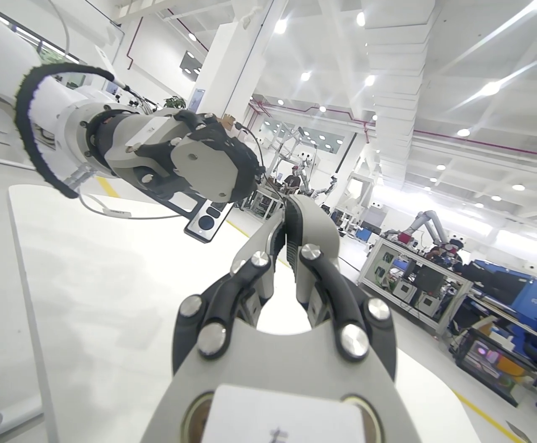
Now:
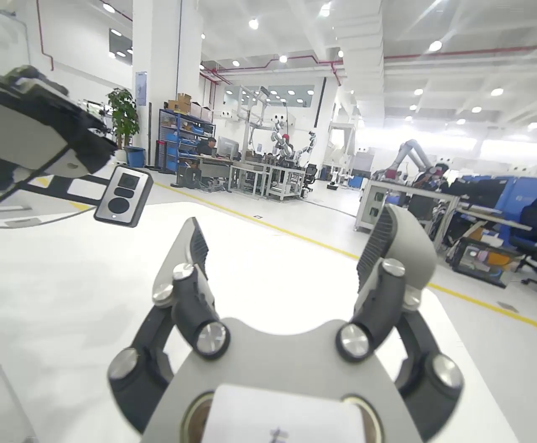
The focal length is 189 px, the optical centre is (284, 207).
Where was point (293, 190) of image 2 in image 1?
hidden
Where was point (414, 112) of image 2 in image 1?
[434, 184]
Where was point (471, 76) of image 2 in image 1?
[494, 167]
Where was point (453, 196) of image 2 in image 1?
[466, 280]
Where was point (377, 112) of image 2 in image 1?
[398, 175]
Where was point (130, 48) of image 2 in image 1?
[197, 69]
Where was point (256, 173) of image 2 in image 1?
[272, 199]
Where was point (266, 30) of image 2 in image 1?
[314, 83]
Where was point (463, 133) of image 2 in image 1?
[480, 217]
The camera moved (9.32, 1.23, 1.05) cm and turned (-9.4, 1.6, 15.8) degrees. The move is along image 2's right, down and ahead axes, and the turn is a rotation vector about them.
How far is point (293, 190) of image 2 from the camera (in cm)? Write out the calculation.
In image 1: hidden, so can't triangulate
Depth ~ 495.5 cm
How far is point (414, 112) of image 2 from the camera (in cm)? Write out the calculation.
In image 1: (434, 184)
Lens distortion: small
Without the rotation = (434, 184) rotated by (9.4, -1.6, -15.8) degrees = (417, 112)
Parallax in x = 417 - 414 = 3 px, too small to triangulate
Depth ~ 630.8 cm
